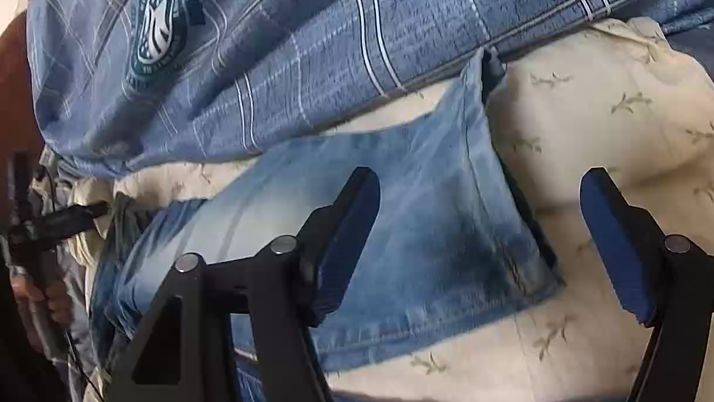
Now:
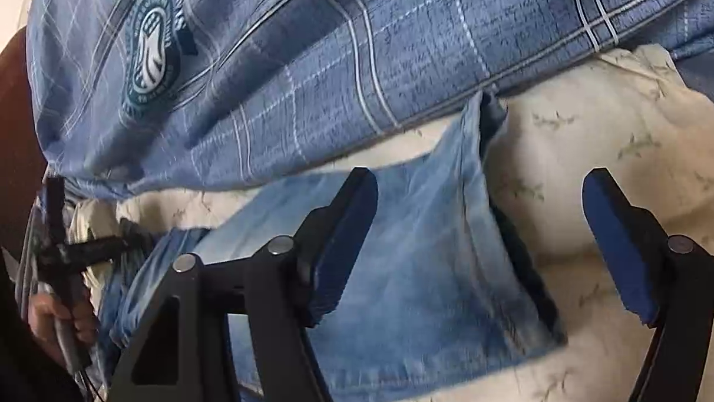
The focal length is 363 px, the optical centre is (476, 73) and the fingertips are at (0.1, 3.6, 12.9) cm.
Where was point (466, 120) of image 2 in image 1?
[468, 75]
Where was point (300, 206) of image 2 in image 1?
[304, 168]
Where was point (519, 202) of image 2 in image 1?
[518, 155]
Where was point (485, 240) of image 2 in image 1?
[488, 178]
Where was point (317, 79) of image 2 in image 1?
[323, 46]
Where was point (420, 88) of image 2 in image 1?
[424, 50]
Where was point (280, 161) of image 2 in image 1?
[284, 126]
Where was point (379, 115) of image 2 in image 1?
[384, 77]
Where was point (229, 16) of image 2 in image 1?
out of view
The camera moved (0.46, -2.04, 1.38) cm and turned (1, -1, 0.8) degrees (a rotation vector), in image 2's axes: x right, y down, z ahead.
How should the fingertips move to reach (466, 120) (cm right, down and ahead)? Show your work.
Match in image 1: (468, 75)
Lens distortion: small
With the camera's turn undone = (468, 75) rotated by (-1, 1, -0.8) degrees = (474, 81)
Shift in y = 81 - 120 = -39 px
Pixels from centre = 81 - 73 = 8 px
Depth = (focal length * move down - pixels from centre * move ahead) / shift = (363 * (-2.04) - 8 * 1.38) / (-39) = (-740.52 - 11.04) / (-39) = -751.56 / (-39) = 19.3 cm
Right of the camera = (x - centre x) * depth / focal length = (466 - 476) * 19.3 / 363 = -0.5 cm
Down from the camera = (y - centre y) * depth / focal length = (120 - 73) * 19.3 / 363 = 2.5 cm
Offset = (right, down, depth) - fingertips = (-0.5, 2.5, 19.3) - (0.1, 3.6, 12.9) = (-0.6, -1.1, 6.4) cm
Between the fingers? no
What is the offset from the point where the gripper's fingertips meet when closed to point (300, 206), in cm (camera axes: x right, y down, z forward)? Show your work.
Match in image 1: (304, 168)
Lens distortion: too large to triangulate
Depth by eye ≈ 21.4 cm
Right of the camera ≈ -12.0 cm
Down from the camera ≈ 9.1 cm
Offset = (right, down, depth) - fingertips = (-12.0, 9.1, 21.4) - (0.1, 3.6, 12.9) = (-12.1, 5.5, 8.5) cm
Between the fingers? no
